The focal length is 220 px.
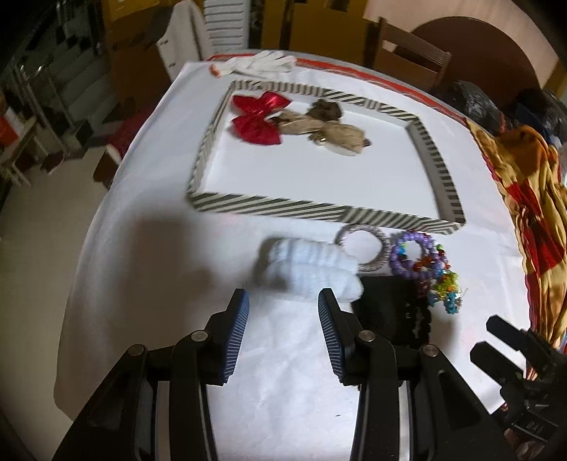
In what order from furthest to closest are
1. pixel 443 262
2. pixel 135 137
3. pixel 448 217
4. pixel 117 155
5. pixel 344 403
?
pixel 117 155, pixel 135 137, pixel 448 217, pixel 443 262, pixel 344 403

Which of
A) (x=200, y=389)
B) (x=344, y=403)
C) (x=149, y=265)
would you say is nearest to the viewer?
(x=200, y=389)

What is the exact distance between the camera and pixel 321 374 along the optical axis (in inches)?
6.52

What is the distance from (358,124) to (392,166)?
0.093m

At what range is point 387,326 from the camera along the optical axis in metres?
0.177

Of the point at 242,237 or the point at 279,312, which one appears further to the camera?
the point at 242,237

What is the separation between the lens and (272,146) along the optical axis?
10.55 inches

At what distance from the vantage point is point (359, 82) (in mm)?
408

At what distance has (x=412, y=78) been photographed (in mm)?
693

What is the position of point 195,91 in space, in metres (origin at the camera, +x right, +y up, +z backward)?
(-0.163, 0.258, -0.323)

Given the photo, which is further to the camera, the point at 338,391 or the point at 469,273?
the point at 469,273

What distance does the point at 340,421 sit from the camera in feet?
0.473

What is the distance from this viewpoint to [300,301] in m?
0.193

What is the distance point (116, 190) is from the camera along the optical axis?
22.0 cm

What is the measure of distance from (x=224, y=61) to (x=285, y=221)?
0.440 metres

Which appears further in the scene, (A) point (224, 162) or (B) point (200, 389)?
(A) point (224, 162)

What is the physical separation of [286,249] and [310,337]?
0.083 metres

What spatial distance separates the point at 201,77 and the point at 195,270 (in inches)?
15.64

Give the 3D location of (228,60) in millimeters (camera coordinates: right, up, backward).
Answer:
(-122, 383, -373)

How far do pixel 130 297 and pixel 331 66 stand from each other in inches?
23.87

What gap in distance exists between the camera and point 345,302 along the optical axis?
0.626 feet

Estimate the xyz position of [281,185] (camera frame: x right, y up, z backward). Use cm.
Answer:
(-0.3, 5.0, -24.3)

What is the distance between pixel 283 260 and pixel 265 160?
13.8 cm
